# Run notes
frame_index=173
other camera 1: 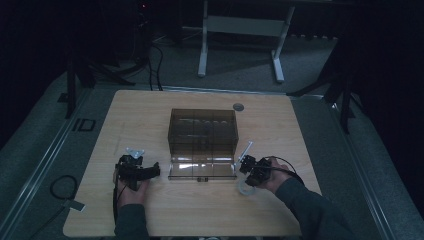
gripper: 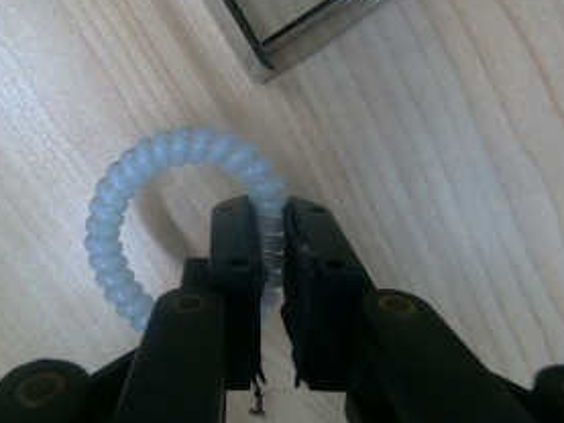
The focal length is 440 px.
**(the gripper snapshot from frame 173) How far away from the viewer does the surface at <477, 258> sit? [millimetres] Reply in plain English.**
The surface at <477, 258> lies at roughly 161 millimetres from the camera.

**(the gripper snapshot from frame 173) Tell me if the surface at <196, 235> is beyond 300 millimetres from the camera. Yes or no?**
no

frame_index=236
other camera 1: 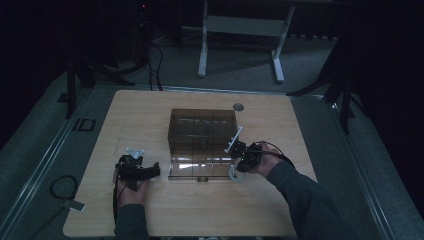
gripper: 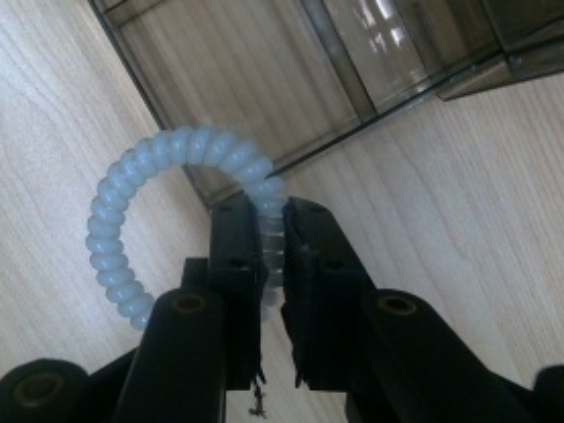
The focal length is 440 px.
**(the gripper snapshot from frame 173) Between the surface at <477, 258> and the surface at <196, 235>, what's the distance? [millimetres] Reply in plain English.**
Straight-line distance, the surface at <477, 258> to the surface at <196, 235>: 96 millimetres.

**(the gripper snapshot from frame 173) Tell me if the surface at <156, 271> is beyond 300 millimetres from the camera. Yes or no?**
no

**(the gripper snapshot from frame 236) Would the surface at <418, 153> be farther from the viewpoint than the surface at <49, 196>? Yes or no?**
yes

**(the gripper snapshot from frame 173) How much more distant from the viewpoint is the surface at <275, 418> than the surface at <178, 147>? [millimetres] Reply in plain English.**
The range offset of the surface at <275, 418> beyond the surface at <178, 147> is 67 millimetres.

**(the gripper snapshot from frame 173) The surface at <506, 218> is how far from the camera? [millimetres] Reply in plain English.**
Relative to the camera, the surface at <506, 218> sits at a depth of 160 millimetres.

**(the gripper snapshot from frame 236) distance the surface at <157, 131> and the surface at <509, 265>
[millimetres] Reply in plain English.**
The vector from the surface at <157, 131> to the surface at <509, 265> has a length of 154 millimetres.

